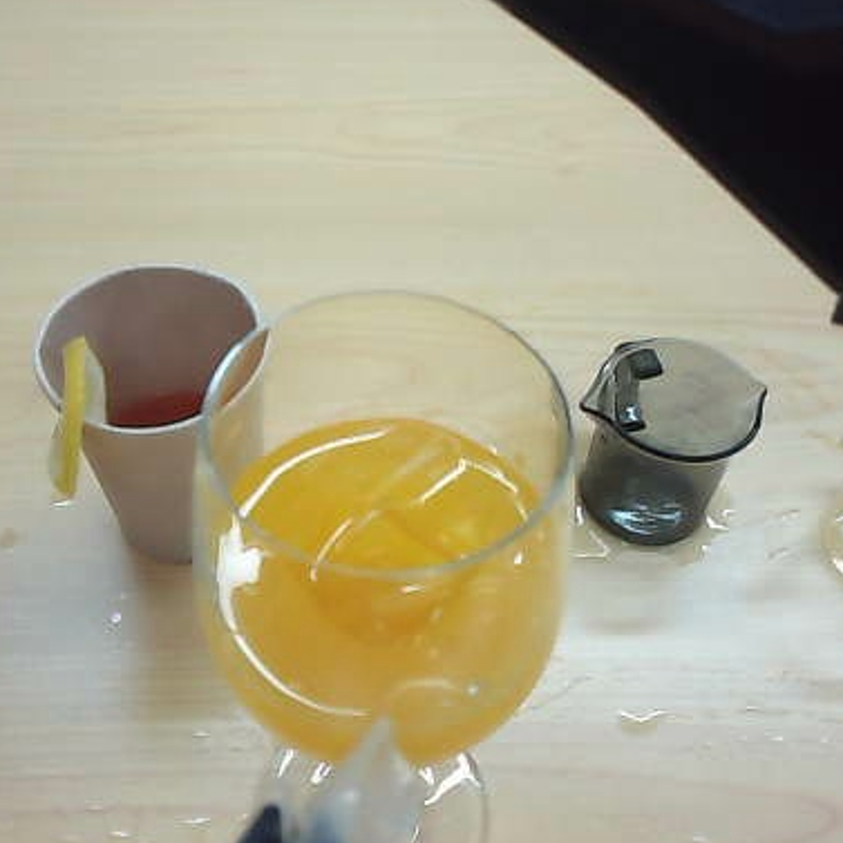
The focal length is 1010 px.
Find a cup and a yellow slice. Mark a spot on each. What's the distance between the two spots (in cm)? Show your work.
Cup: pixel (159, 327), depth ~ 36.5 cm
Yellow slice: pixel (86, 392), depth ~ 30.5 cm
Difference in the image plane ~ 2.8 cm
Depth difference = 36.5 - 30.5 = 6.0 cm
Straight-line distance = sqrt(difference in the image plane**2 + depth difference**2) = sqrt(2.8**2 + 6.0**2) = 6.6 cm
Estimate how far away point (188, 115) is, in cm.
56.5
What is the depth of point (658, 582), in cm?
38.5
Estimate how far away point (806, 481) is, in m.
0.418
